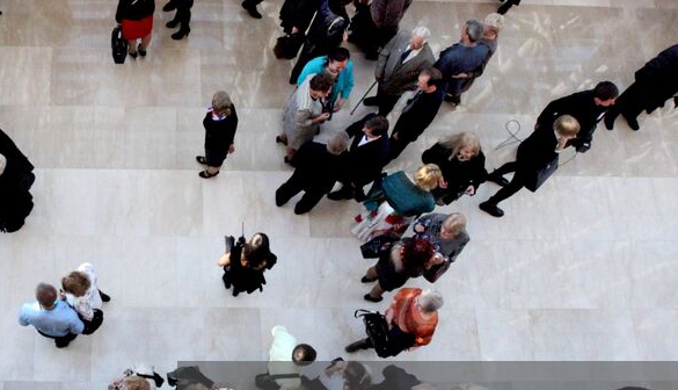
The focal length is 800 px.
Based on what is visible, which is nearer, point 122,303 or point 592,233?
point 122,303

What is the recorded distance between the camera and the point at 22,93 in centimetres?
746

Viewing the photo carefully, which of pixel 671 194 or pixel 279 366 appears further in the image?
pixel 671 194

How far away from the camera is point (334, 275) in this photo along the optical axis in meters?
7.41

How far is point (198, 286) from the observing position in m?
7.04

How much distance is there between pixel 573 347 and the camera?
770 centimetres

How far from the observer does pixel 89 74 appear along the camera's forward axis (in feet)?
25.3

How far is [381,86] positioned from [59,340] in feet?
12.1

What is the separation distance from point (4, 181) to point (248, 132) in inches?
102

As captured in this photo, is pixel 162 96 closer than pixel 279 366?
No

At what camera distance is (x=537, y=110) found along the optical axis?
8.74m

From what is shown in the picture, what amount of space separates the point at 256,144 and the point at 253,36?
52.1 inches

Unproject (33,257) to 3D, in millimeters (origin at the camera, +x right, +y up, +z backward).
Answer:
(-2738, -566, -6793)

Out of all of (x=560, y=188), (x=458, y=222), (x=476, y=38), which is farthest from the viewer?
(x=560, y=188)

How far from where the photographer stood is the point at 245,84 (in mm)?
8101

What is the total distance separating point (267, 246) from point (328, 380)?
1.08 meters

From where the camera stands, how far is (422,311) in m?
5.84

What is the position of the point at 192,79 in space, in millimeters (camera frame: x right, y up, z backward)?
(-1501, 1182, -7974)

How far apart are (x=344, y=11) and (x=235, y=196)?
198cm

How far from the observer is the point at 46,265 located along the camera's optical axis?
267 inches

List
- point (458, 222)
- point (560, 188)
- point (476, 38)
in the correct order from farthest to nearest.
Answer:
point (560, 188) → point (476, 38) → point (458, 222)

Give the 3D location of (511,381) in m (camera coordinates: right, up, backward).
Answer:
(1.40, -1.57, -7.34)

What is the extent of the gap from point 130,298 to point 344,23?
306 cm
